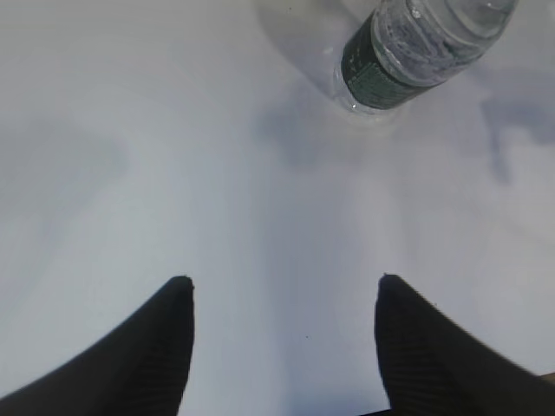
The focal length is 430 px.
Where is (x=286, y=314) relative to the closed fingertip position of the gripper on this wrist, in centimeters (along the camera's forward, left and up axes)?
(17.6, -0.4, -5.2)

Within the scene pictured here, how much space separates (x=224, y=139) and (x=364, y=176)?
10.4 cm

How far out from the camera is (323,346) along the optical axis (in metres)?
0.300

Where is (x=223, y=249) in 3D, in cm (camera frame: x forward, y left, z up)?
(29.0, 3.7, -3.8)

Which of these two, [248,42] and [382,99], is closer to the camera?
[382,99]

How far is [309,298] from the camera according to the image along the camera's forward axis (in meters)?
0.299

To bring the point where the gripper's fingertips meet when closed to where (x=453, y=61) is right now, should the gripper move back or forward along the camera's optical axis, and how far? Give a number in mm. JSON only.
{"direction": "forward", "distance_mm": 87}

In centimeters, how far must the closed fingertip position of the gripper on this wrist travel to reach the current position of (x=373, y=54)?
16.2

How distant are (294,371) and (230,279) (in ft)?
0.256

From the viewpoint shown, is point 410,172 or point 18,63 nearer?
point 18,63

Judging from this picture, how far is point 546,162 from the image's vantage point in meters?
0.335

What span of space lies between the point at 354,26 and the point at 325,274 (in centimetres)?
17.9

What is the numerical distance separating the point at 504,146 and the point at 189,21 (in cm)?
24.9

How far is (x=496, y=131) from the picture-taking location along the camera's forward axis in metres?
0.328

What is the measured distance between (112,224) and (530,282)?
30.9cm

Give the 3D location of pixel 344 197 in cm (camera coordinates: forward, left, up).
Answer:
(30.6, -4.8, -0.2)

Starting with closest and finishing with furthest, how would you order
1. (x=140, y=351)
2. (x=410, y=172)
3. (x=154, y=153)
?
(x=140, y=351) → (x=154, y=153) → (x=410, y=172)

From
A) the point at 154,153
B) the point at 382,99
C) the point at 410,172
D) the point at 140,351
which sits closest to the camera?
the point at 140,351

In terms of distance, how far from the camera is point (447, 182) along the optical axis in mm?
320

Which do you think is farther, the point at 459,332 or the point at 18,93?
the point at 18,93

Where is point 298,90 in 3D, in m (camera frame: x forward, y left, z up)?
(0.302, -0.015, 0.073)

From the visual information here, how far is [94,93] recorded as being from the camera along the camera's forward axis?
0.279 m

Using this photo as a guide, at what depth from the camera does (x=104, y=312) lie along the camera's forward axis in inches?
10.87

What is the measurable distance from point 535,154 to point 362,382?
0.714ft

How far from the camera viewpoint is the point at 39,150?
273 millimetres

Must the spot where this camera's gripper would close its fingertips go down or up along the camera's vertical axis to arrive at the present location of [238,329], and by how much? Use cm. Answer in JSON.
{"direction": "down", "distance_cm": 6.0}

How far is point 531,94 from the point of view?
33.4 centimetres
